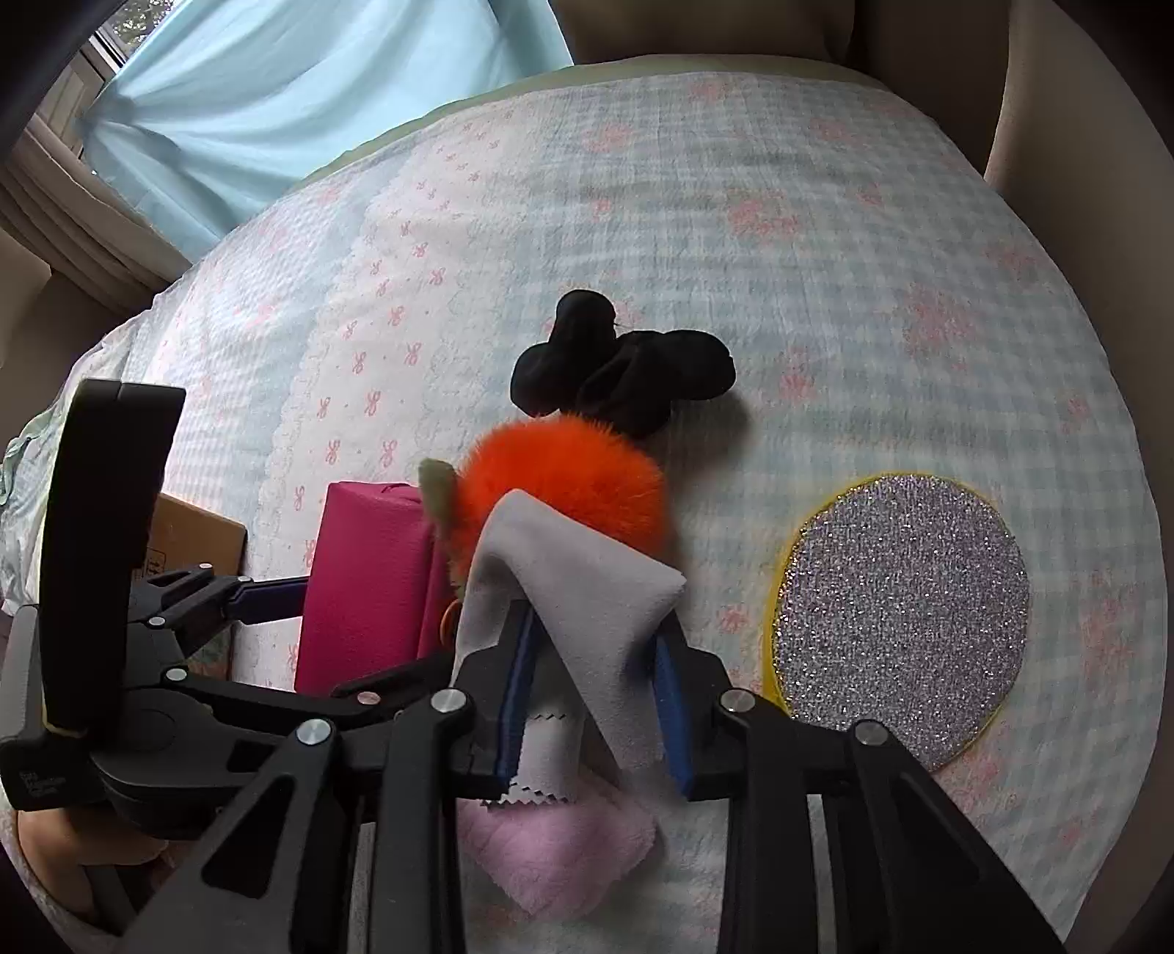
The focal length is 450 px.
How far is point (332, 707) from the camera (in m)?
0.10
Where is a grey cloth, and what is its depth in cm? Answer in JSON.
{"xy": [596, 594], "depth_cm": 10.2}
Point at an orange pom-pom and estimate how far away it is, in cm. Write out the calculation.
Location: (569, 461)
Endpoints: (455, 502), (664, 480)
Size in pixels = √((664 − 455)² + (502 − 480)²) = 210 px
Actual size ≈ 6.4 cm
Depth = focal length × actual size ÷ size in pixels = 450 × 6.4 ÷ 210 = 13.7 cm
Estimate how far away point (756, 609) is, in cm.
14.5
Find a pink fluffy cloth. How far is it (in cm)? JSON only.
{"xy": [556, 856], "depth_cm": 10.6}
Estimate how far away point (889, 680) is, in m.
0.11
